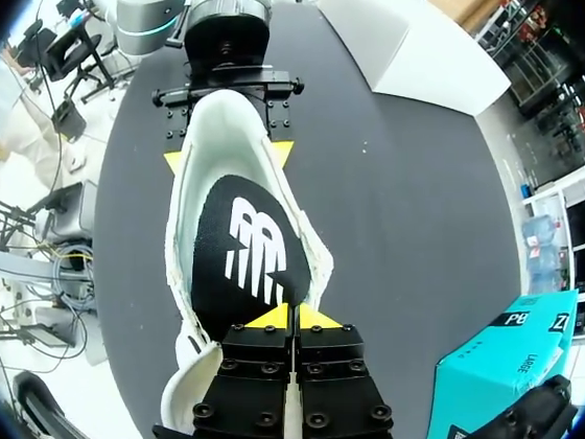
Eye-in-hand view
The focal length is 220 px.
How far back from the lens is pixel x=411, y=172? I'd say 0.262 m.
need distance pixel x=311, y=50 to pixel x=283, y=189 Close to 0.332 m.
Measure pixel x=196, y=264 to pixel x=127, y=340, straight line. approx 0.181 m
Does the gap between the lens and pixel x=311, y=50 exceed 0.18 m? yes
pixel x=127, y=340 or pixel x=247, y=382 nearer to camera Closer: pixel x=247, y=382
